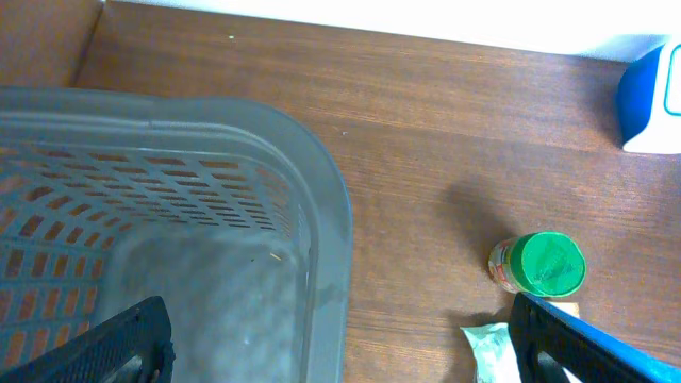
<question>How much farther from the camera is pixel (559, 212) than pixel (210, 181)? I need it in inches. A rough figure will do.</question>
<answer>by 8 inches</answer>
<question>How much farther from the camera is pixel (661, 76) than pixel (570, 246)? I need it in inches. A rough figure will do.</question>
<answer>by 2 inches</answer>
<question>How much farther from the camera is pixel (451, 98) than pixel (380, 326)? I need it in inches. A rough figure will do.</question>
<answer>by 3 inches</answer>
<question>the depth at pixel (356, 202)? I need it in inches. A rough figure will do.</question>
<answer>18 inches.</answer>
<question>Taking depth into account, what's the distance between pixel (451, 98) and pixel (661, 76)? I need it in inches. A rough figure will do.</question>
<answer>About 10 inches, straight-line.</answer>
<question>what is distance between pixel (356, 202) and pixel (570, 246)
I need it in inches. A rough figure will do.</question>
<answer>Best guess: 10 inches.</answer>
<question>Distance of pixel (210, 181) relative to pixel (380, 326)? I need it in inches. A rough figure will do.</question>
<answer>Around 11 inches, point to point.</answer>
